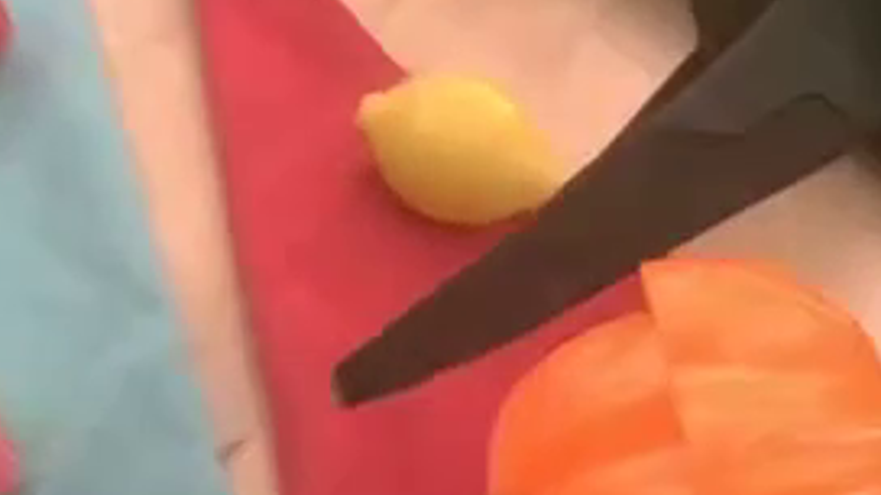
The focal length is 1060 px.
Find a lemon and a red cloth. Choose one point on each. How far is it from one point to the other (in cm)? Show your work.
Lemon: at (464, 156), depth ≈ 29.8 cm
Red cloth: at (341, 257), depth ≈ 29.6 cm
Offset across the image ≈ 4.5 cm
Depth offset = 29.8 - 29.6 = 0.2 cm
Distance = √(offset across the image² + depth offset²) = √(4.5² + 0.2²) = 4.5 cm
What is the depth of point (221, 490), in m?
0.25
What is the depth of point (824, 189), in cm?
41.4
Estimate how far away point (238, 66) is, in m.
0.31
